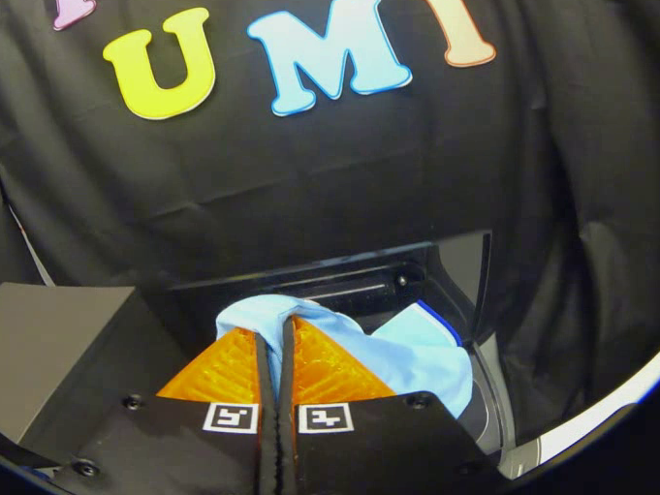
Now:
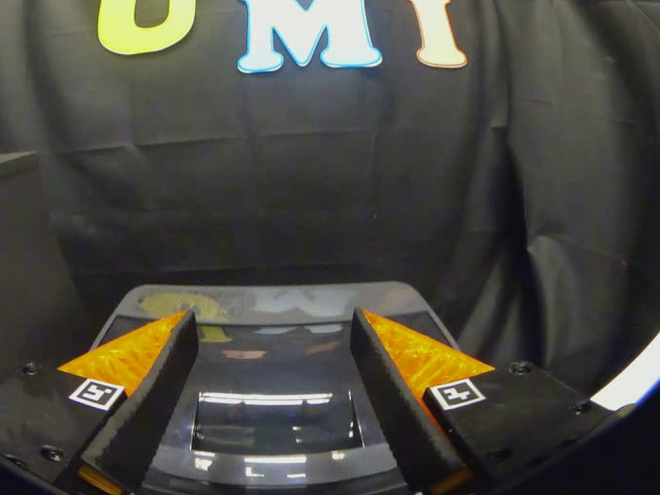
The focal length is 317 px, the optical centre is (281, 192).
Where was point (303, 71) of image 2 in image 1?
[337, 103]
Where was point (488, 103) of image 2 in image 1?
[525, 89]
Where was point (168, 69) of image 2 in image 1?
[205, 125]
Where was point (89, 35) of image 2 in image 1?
[117, 106]
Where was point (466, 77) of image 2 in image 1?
[498, 69]
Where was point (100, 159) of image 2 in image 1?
[169, 219]
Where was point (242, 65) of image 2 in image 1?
[277, 109]
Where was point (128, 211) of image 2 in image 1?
[208, 259]
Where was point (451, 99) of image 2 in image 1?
[487, 96]
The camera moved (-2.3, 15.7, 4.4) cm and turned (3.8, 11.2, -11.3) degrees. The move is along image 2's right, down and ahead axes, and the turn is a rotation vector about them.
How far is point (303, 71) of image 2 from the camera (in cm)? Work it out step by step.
Match in image 1: (337, 103)
Lens distortion: too large to triangulate
Depth ≈ 71.7 cm
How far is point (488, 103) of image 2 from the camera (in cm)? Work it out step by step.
Match in image 1: (525, 89)
Lens distortion: too large to triangulate
Depth ≈ 75.7 cm
